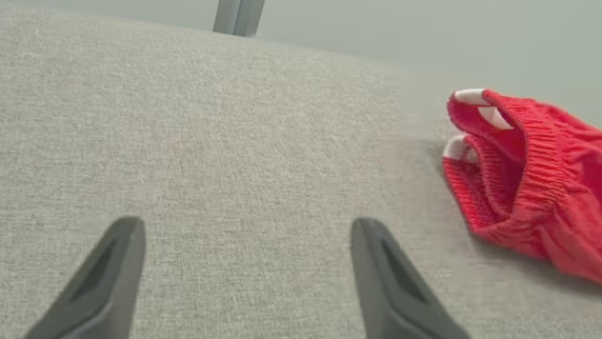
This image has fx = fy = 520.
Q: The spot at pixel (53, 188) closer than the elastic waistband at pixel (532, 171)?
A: Yes
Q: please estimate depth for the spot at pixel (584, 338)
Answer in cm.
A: 24.5 cm
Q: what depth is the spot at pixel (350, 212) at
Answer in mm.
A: 258 mm
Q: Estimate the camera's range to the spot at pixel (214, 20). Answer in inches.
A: 28.9 in
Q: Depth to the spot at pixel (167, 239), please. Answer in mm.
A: 204 mm
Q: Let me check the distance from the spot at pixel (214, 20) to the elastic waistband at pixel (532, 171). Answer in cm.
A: 56.7 cm
